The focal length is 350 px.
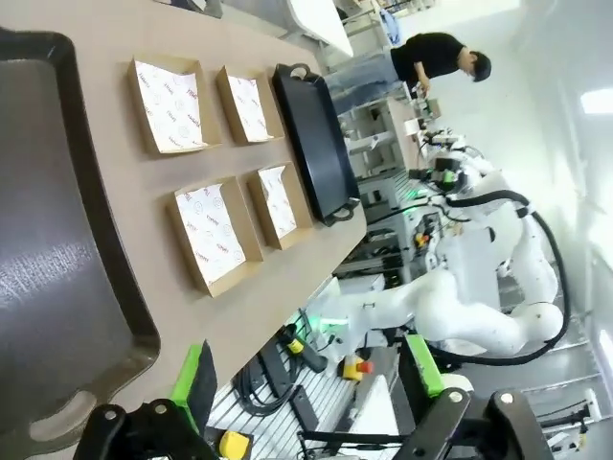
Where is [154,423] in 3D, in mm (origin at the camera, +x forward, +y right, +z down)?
(87, -46, 57)

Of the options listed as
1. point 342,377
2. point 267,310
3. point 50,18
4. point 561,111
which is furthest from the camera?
point 561,111

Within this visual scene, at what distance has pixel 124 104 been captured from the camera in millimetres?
380

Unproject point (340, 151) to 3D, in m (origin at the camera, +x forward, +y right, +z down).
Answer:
(0.966, 0.099, -0.236)

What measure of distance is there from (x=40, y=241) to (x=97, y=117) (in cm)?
16.6

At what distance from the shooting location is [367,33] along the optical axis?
3249 mm

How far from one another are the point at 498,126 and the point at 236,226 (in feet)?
14.82

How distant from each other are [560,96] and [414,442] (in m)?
4.38

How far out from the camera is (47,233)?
10.77 inches

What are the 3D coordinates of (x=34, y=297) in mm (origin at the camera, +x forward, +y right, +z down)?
(249, -253, 58)

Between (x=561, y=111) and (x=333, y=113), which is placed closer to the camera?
(x=333, y=113)

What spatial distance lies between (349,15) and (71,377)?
13.147ft

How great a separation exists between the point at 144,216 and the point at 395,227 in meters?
2.20

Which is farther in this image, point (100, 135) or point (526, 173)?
point (526, 173)

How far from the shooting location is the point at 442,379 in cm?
10.1

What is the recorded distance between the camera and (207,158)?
50.7 cm

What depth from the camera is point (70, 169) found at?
304 mm

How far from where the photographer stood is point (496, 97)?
150.09 inches

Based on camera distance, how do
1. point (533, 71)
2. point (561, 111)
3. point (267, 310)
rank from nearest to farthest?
point (267, 310) → point (561, 111) → point (533, 71)

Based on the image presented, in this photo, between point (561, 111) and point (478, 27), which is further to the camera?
point (478, 27)

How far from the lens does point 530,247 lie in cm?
71.7

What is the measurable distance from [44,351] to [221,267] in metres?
0.28

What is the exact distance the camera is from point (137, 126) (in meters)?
0.40
